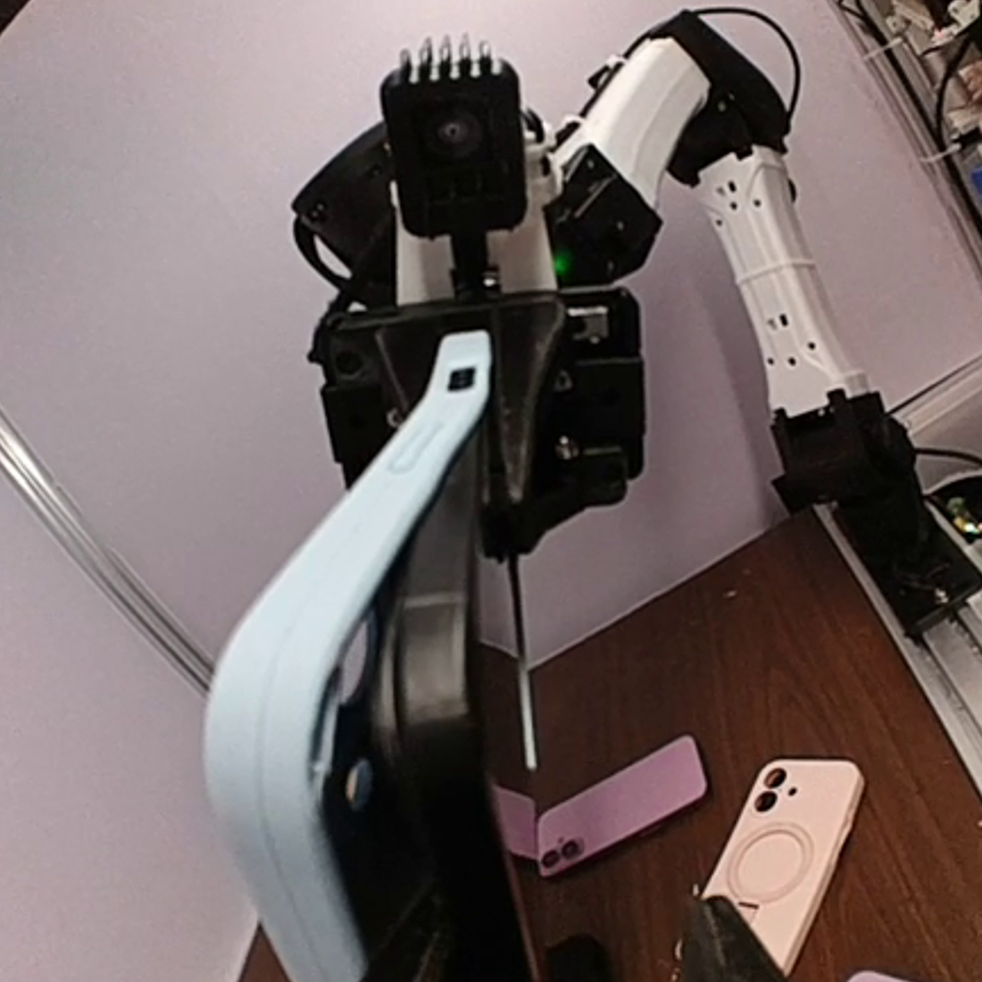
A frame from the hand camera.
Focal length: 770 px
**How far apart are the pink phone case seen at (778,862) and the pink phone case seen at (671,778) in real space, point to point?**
around 137 mm

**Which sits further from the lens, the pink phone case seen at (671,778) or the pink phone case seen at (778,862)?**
the pink phone case seen at (671,778)

